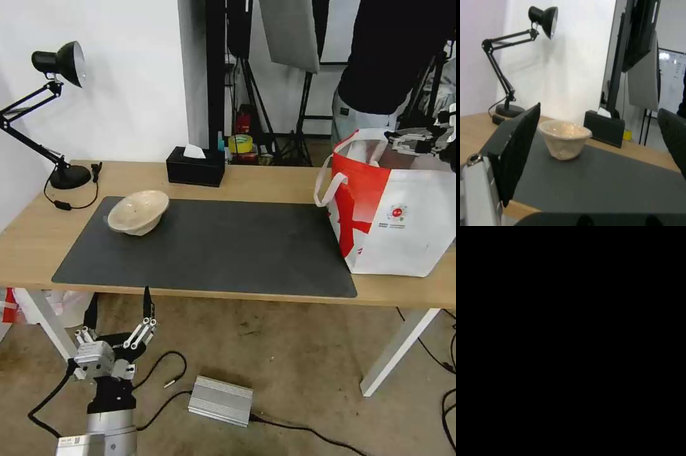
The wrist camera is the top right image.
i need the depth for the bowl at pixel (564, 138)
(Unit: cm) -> Estimated at 42.9 cm.
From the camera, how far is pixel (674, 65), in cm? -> 243.5 cm, roughly.
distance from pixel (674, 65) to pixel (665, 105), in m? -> About 0.525 m, straight-line.
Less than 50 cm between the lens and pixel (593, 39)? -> No.
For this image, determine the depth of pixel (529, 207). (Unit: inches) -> 11.9 in, roughly.
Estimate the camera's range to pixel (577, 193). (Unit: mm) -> Approximately 360 mm.
